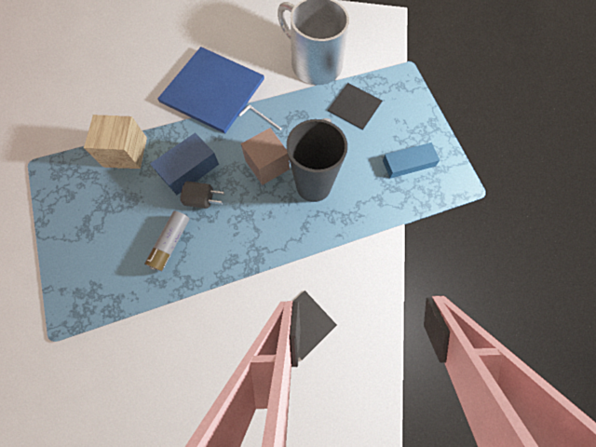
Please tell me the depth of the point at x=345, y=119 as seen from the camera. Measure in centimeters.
51.4 cm
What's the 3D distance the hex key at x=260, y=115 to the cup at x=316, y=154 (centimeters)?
11.9 cm
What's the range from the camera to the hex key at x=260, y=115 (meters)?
0.518 m
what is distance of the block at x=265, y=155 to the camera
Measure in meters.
0.449 m
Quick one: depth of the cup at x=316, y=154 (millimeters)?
452 mm
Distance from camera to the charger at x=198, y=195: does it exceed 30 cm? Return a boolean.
true
